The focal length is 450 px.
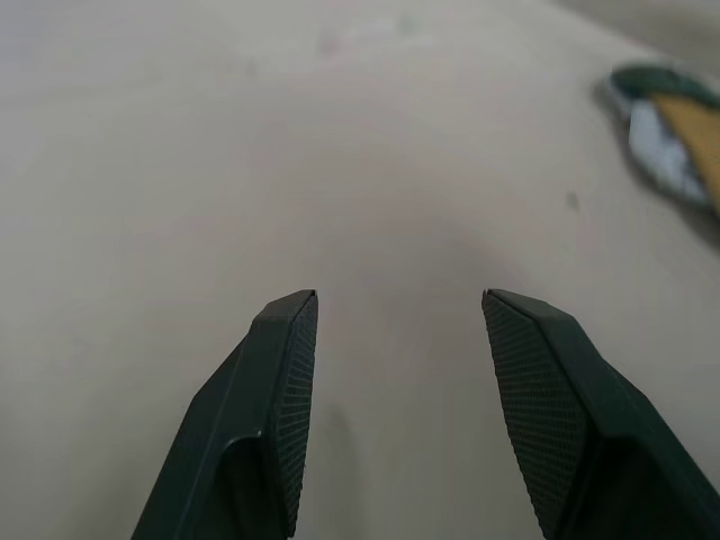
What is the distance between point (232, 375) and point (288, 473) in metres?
0.017

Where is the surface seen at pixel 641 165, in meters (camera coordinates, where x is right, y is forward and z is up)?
(0.166, 0.259, 0.064)

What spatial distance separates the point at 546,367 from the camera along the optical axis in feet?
0.228

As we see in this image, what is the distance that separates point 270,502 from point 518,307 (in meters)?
0.054

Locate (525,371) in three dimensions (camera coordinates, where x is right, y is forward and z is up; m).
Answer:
(0.029, 0.077, -0.017)

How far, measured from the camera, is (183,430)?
0.062m

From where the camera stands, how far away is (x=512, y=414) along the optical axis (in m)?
0.084

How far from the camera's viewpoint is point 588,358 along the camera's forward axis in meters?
0.067

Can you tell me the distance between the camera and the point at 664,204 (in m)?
0.237

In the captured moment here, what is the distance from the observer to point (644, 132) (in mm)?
271

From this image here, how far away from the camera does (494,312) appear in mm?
96

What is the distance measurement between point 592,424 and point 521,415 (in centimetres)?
2.1

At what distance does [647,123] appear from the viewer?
0.275m

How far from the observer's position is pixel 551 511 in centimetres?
6.7

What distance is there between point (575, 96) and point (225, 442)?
0.335 metres

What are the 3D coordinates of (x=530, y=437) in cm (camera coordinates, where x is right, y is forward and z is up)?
(2.9, 7.5, -2.8)
